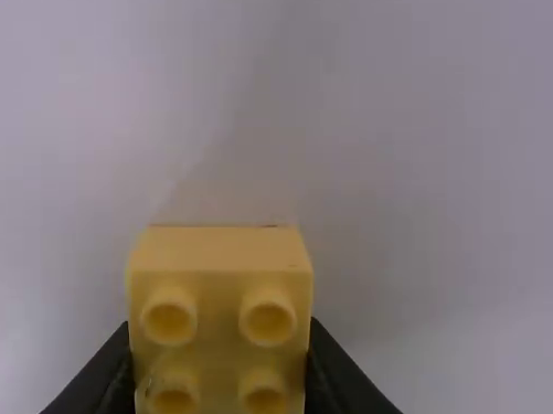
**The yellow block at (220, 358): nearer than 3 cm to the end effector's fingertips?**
yes

